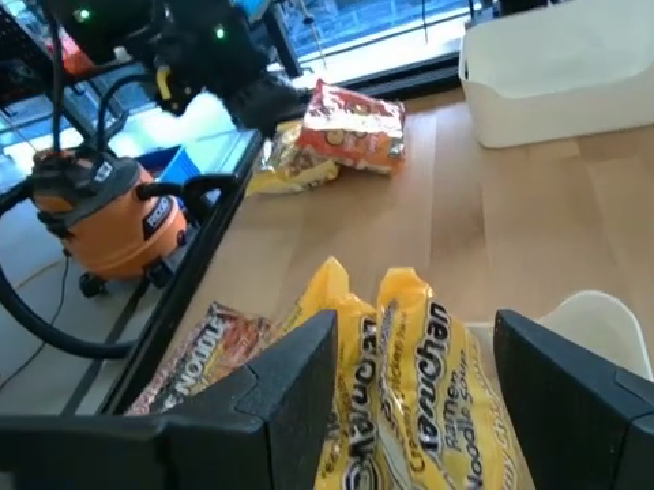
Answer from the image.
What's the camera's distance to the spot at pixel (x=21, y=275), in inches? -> Approximately 101.6 in.
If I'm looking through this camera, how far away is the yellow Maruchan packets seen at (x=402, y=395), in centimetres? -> About 17.3 cm from the camera.
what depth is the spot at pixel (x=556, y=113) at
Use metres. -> Somewhere near 0.393 m.
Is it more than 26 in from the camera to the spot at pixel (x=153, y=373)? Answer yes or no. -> No.
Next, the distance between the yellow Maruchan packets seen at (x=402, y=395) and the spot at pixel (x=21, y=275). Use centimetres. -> About 294.7 cm apart.
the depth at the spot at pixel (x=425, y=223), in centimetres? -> Estimated at 40.5 cm.
